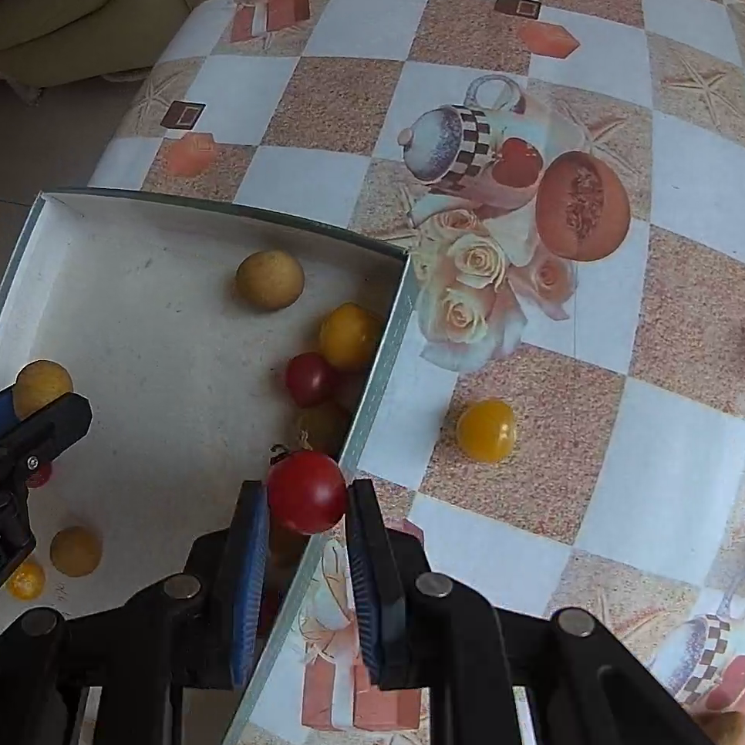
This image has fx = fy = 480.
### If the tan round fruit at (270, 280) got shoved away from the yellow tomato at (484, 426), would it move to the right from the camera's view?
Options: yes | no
no

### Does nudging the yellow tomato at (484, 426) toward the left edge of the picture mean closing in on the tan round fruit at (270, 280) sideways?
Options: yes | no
yes

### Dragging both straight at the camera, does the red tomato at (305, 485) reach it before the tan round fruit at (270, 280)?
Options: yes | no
yes

